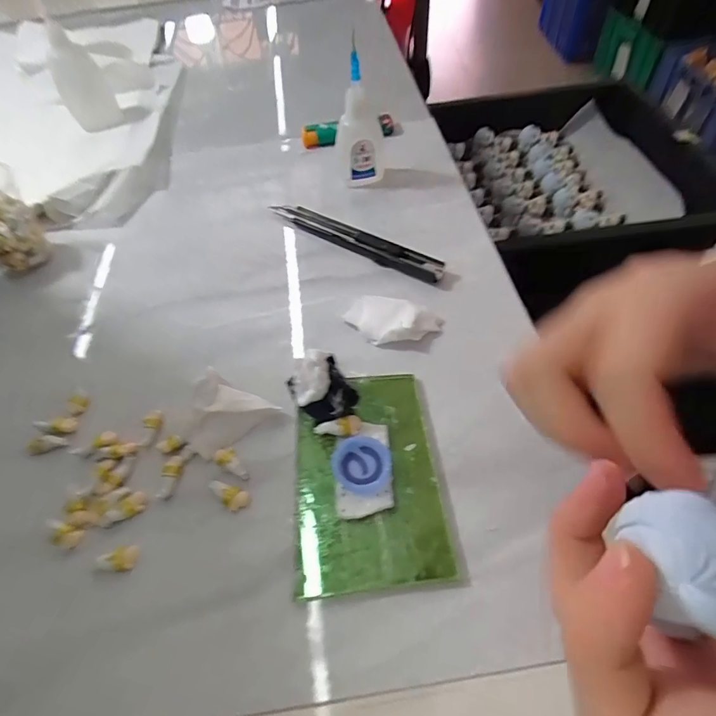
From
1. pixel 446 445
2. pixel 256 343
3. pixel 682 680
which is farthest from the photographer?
pixel 256 343

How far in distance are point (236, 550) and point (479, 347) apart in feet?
0.532

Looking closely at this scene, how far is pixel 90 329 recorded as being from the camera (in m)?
0.275

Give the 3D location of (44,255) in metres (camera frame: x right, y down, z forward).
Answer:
(-0.222, -0.073, 0.317)

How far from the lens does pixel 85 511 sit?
209 millimetres

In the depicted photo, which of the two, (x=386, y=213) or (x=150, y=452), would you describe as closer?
(x=150, y=452)

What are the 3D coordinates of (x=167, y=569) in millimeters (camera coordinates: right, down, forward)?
(-82, 91, 193)

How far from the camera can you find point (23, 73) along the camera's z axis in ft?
1.534

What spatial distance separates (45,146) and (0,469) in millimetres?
359

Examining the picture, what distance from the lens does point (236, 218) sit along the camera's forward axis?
336mm

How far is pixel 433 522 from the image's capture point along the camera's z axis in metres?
0.197

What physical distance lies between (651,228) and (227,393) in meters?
0.446

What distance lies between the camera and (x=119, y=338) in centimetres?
27.2

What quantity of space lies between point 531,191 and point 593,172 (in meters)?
0.095

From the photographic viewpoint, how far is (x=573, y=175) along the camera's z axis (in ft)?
1.871

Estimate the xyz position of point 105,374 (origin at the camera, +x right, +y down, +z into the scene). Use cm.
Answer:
(-14.5, 0.9, 25.6)

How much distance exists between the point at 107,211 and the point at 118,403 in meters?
0.180

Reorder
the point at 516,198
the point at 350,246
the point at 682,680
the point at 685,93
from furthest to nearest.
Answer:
the point at 685,93 > the point at 516,198 > the point at 350,246 > the point at 682,680

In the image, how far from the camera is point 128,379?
0.252m

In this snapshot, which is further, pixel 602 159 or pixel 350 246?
pixel 602 159

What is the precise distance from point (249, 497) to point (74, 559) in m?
0.080

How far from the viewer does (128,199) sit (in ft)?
1.149

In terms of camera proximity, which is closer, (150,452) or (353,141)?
(150,452)
